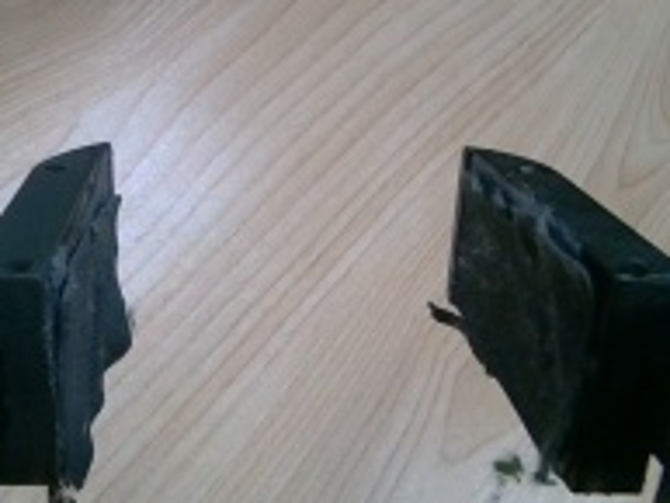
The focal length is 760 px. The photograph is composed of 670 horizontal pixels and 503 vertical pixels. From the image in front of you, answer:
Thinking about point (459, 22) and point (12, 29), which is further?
point (459, 22)

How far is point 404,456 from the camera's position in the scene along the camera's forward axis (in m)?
0.199

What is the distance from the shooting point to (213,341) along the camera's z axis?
0.611 ft

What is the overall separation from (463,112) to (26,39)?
142 millimetres

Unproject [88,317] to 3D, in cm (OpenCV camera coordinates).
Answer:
(-3.0, 0.8, 8.9)

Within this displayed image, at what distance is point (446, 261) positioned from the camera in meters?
0.230

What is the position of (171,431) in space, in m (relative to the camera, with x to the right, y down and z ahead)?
(-0.038, 0.042, 0.173)

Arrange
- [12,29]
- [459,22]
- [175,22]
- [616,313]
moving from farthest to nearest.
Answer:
[459,22] → [175,22] → [12,29] → [616,313]

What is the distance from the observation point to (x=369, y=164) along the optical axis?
0.231 m

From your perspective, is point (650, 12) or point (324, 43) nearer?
point (324, 43)

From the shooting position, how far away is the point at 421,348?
0.703ft

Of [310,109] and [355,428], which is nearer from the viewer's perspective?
[355,428]

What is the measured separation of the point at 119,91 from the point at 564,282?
15.1 centimetres

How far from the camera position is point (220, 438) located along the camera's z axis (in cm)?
17.8

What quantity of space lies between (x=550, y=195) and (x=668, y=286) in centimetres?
1.9

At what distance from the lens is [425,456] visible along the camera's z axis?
0.202 meters

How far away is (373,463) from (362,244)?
5.9 cm

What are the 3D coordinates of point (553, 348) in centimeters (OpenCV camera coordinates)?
(2.3, 1.0, 8.5)

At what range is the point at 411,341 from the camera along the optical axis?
0.214 m

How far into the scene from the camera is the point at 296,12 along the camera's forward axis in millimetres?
242

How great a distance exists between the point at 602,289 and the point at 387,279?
142 mm

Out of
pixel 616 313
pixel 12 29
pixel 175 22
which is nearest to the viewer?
pixel 616 313

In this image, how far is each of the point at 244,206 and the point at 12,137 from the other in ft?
0.211
